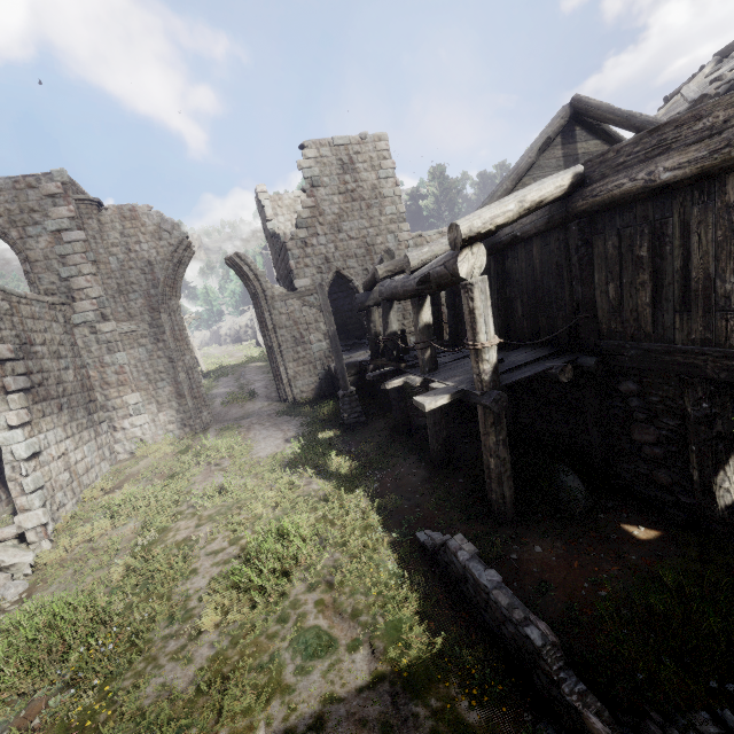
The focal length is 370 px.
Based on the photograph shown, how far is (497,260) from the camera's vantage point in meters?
8.27

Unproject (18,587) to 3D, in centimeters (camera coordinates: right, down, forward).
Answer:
(-700, 444, 738)

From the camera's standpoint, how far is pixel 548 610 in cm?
466

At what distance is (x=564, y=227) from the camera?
21.0ft

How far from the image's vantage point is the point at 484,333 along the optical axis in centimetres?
576

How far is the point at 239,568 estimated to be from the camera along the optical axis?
6.19 m

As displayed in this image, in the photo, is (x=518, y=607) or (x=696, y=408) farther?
(x=696, y=408)

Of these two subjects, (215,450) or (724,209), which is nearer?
(724,209)

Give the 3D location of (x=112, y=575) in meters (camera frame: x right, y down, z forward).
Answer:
(-5.03, 4.12, 7.27)

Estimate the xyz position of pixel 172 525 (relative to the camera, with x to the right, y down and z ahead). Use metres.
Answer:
(-4.46, 3.65, 8.42)

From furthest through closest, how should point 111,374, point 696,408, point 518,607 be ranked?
point 111,374 > point 696,408 > point 518,607

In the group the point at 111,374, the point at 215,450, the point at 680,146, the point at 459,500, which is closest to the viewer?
the point at 680,146

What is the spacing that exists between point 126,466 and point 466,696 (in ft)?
43.5

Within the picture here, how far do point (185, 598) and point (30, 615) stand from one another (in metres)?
2.63

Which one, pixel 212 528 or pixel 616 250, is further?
pixel 212 528

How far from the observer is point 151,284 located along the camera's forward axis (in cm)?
1455

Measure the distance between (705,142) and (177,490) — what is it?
12.5m

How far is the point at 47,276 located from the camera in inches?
520

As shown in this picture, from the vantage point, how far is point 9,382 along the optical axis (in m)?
9.24

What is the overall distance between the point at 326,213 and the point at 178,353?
28.8 feet

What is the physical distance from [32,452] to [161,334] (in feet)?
21.2

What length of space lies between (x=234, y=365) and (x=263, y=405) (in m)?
15.4

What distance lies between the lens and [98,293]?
13602 millimetres
